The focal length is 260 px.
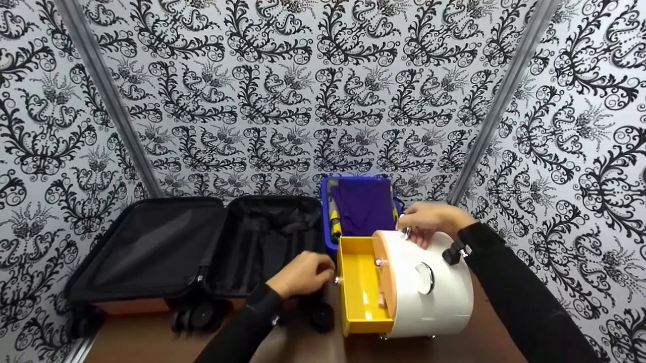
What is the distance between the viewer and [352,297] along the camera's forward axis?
0.673 m

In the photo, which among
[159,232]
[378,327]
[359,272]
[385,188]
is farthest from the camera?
[385,188]

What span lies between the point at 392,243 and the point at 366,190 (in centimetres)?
37.4

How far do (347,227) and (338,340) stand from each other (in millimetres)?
299

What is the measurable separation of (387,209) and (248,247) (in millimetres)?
491

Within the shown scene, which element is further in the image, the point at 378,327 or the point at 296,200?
the point at 296,200

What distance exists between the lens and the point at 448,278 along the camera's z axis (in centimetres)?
55.0

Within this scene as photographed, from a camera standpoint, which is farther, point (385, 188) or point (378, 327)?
point (385, 188)

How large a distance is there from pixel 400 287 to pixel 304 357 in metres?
0.302

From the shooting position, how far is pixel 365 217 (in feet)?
2.918

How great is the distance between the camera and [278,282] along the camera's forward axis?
55.0 cm

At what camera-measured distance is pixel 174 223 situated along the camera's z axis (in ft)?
2.732

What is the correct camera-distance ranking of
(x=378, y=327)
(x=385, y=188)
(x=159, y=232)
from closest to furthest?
(x=378, y=327) → (x=159, y=232) → (x=385, y=188)

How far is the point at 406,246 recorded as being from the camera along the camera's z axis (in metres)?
0.593

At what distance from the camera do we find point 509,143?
836 millimetres

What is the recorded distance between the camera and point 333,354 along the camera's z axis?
2.093 feet

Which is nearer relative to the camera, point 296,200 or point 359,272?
point 359,272

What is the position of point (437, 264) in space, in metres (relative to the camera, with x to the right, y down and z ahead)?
(0.247, 0.181, 0.561)

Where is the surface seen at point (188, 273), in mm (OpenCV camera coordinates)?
(-345, 245, 683)

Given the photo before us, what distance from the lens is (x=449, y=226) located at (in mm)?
557

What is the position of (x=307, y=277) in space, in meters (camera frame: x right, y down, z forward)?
(-0.029, 0.214, 0.573)

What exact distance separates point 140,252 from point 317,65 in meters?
0.735

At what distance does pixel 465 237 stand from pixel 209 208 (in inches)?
29.30
